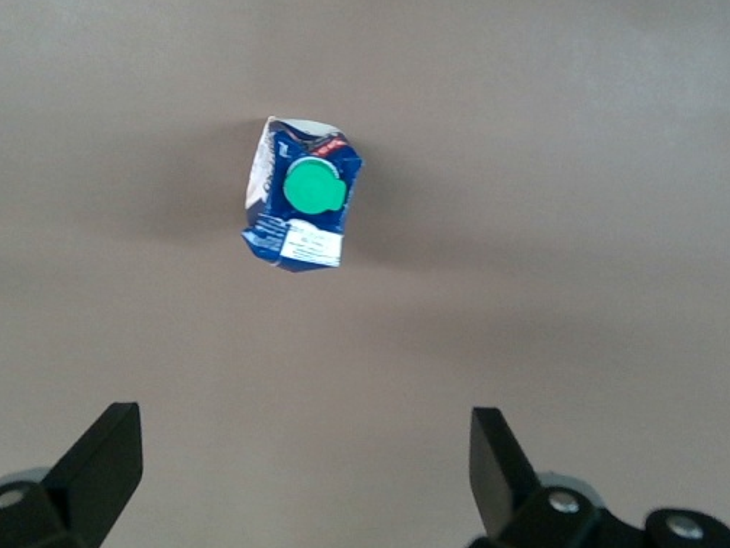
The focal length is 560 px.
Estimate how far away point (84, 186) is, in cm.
51.0
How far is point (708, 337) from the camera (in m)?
0.593
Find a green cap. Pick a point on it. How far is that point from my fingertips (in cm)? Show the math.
Where the fingertips would meet: at (311, 421), depth ≈ 16.4 cm
Green cap: at (313, 189), depth ≈ 33.5 cm
Forward = object depth − fingertip depth = 33.5 − 16.4 = 17.1 cm
Right of the fingertips ≈ -1.0 cm
Down from the fingertips ≈ -7.6 cm
Distance = √(forward² + right² + down²) = √(17.1² + (-1.0)² + (-7.6)²) = 18.7 cm
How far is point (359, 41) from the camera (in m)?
0.503
